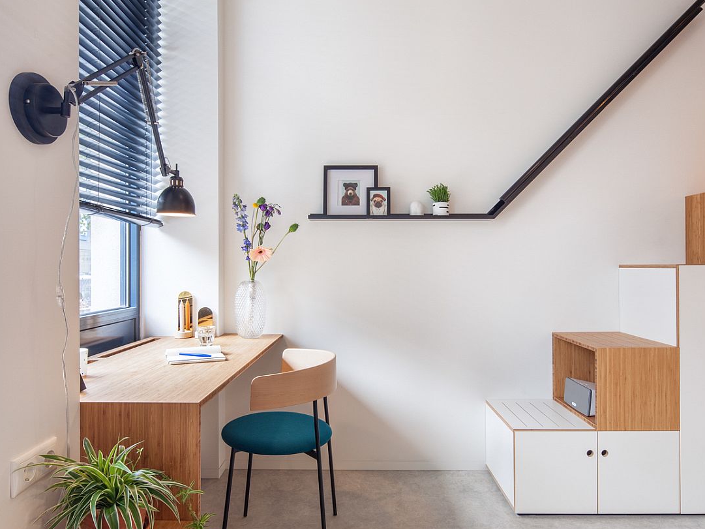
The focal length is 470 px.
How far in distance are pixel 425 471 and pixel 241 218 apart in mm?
1681

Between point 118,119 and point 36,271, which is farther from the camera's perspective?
point 118,119

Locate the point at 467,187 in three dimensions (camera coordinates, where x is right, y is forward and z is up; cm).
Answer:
(63, 253, 42)

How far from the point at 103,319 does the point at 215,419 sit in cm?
76

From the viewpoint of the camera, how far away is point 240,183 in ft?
8.52

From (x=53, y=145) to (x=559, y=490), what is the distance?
227cm

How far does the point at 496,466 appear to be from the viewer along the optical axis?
7.51ft

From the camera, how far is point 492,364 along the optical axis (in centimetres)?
251

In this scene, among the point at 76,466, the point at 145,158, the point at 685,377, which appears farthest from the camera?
the point at 145,158

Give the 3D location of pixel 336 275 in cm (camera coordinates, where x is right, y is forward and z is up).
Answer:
(-8, 255, -6)

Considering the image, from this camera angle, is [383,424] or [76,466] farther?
[383,424]

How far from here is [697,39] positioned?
2472 millimetres

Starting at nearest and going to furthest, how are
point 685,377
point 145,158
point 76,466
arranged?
point 76,466
point 685,377
point 145,158

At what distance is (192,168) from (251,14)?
904mm

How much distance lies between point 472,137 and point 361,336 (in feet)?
4.05

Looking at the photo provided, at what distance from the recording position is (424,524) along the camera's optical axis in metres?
1.95

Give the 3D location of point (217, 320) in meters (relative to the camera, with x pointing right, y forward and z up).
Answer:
(-0.71, 2.50, -0.30)

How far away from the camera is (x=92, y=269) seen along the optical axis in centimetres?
216

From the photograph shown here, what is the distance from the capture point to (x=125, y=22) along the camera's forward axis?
2.23 m

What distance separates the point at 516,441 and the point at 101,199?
210 cm

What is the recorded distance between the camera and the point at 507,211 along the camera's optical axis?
2504mm

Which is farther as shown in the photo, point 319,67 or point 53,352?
point 319,67

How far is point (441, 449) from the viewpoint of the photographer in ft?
8.20
